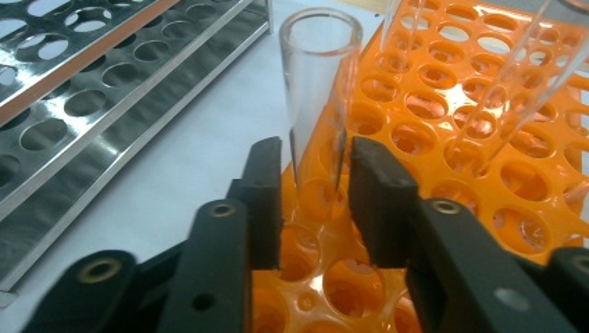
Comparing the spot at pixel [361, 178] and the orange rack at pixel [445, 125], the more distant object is the orange rack at pixel [445, 125].
